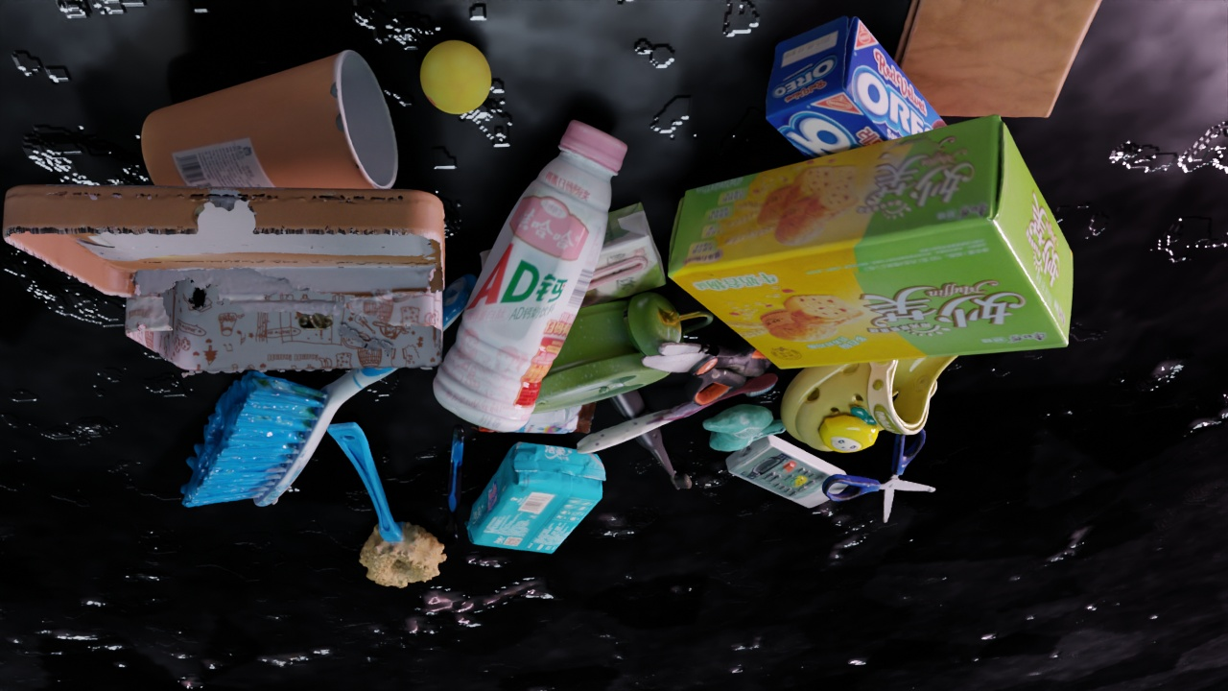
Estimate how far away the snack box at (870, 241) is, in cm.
56.6
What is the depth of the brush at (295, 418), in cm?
68.4
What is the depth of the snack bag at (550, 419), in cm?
75.6
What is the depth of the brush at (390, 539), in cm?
82.8
